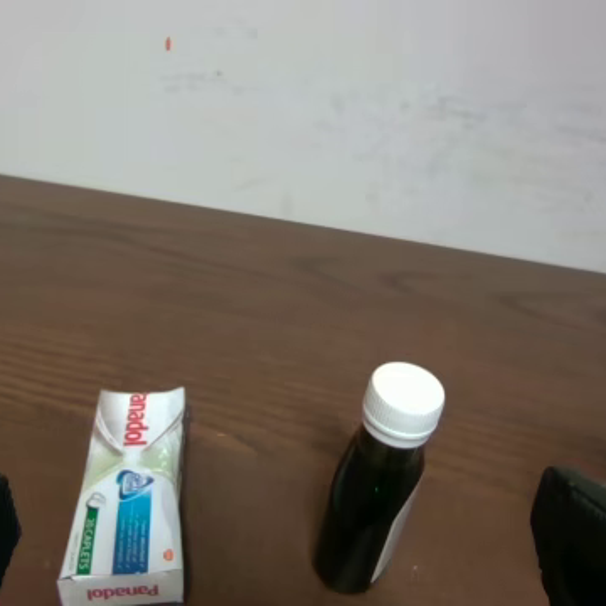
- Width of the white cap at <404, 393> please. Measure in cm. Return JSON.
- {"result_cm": 2.8}
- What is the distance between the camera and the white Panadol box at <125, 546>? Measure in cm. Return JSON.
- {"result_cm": 23.3}
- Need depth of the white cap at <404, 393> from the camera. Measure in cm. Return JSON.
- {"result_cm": 21.3}
